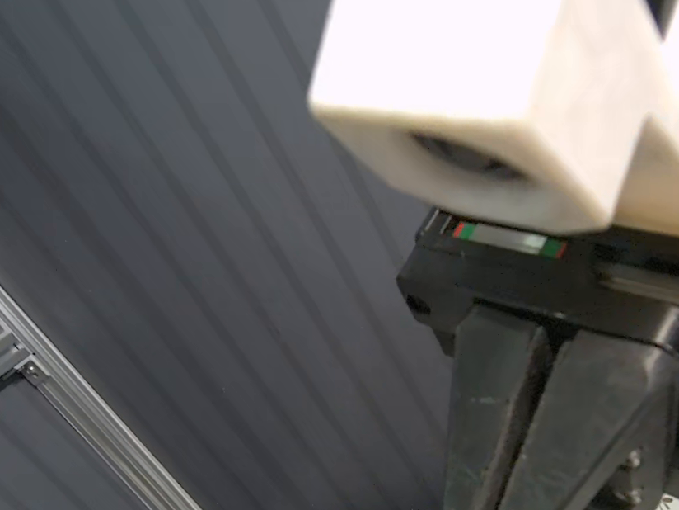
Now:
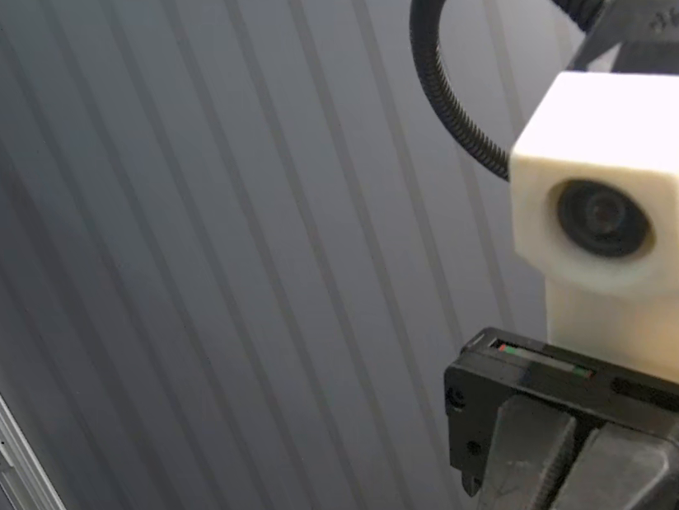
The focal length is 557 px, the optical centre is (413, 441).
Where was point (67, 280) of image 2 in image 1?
[47, 168]
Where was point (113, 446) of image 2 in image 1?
[139, 339]
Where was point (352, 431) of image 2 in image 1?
[374, 282]
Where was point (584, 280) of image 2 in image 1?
moved
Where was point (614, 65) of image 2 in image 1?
moved
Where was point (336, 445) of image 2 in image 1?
[360, 300]
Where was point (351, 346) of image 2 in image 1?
[357, 184]
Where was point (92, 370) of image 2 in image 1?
[98, 264]
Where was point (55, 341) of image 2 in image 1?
[54, 238]
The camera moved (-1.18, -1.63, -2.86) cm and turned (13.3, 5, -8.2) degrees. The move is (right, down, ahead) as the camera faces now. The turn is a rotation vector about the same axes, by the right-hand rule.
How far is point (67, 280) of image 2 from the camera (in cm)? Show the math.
In image 1: (47, 168)
Lens distortion: small, but non-square pixels can throw off triangulation
Depth ≈ 62.4 cm
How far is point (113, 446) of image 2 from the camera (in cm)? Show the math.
In image 1: (139, 339)
Lens distortion: small, but non-square pixels can throw off triangulation
Depth ≈ 68.9 cm
